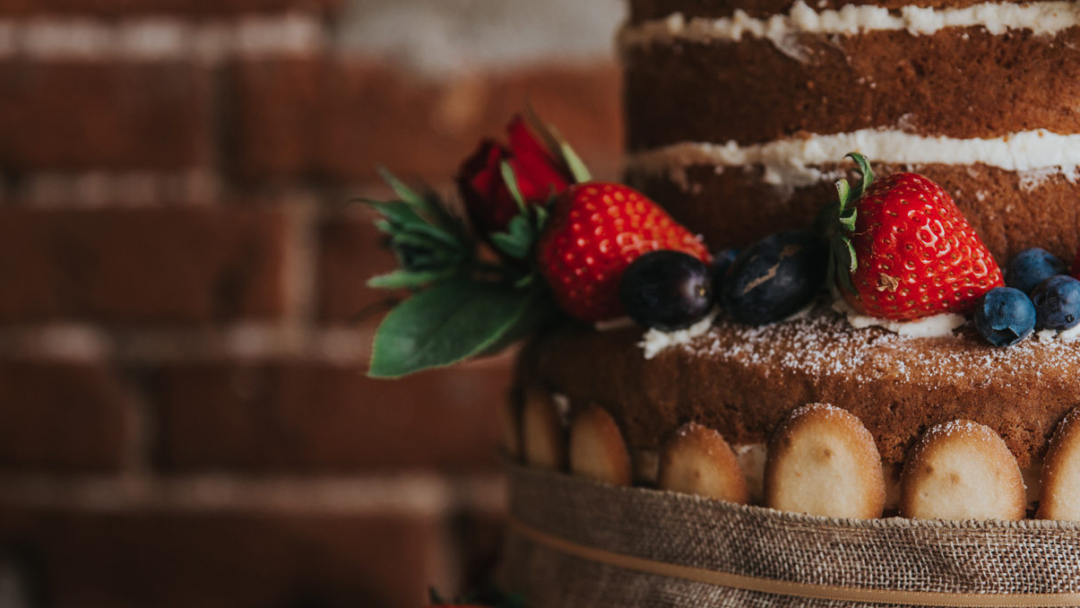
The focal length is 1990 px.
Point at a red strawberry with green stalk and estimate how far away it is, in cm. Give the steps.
Location: (903, 247)
Edge pixels: (829, 204), (980, 296)
Span in the image = sqrt((980 - 829)^2 + (296 - 204)^2) = 177 px
Physical span ≈ 3.9 cm
Depth = focal length * physical span / span in the image = 1990 * 3.9 / 177 = 43.8 cm
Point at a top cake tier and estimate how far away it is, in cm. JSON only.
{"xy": [1021, 62], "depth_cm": 45.6}
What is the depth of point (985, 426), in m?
0.437
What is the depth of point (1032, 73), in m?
0.456
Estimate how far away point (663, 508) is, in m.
0.464
